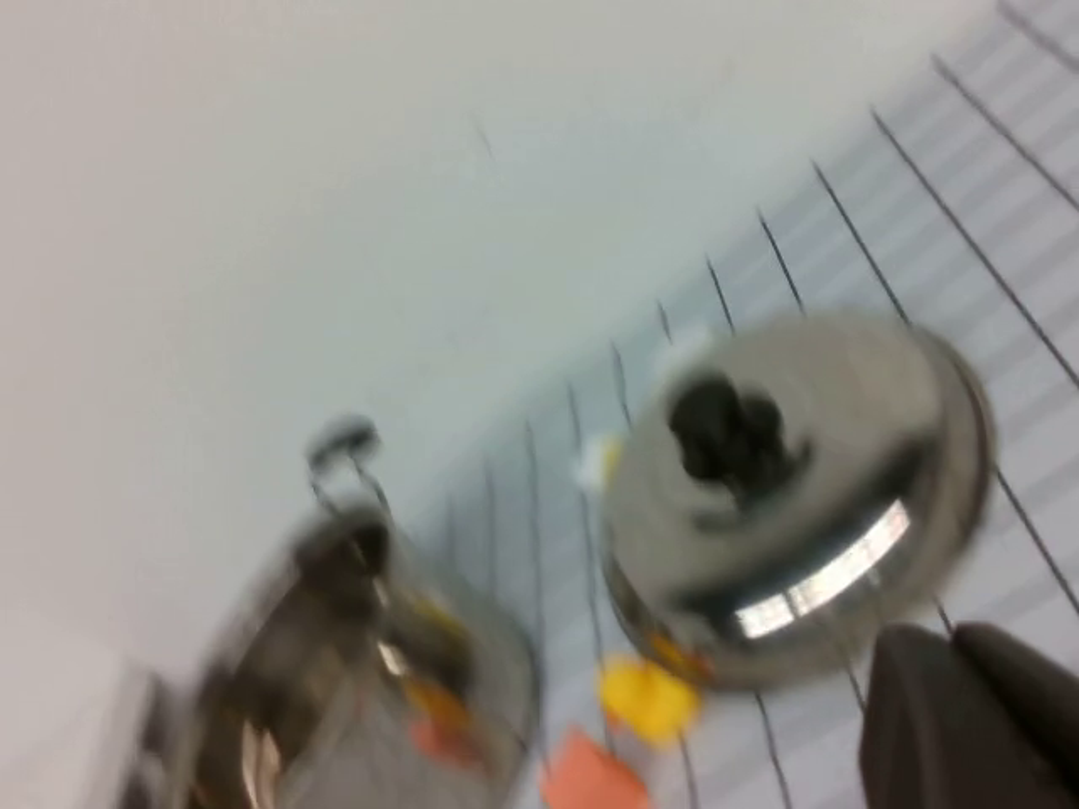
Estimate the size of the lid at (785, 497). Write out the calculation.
Physical size ≈ 20.0 cm
Opposite edges: (607, 545), (992, 443)
Apparent size = √((992 - 607)² + (545 - 443)²) = 398 px
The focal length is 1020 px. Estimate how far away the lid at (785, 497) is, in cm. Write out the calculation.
Depth = focal length · physical size / apparent size = 1020 · 20.0 / 398 = 51.3 cm
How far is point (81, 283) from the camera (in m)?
0.767
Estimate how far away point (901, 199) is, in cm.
65.3
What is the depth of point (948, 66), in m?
0.698
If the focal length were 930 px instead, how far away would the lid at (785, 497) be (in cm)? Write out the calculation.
Depth = focal length · physical size / apparent size = 930 · 20.0 / 398 = 46.7 cm
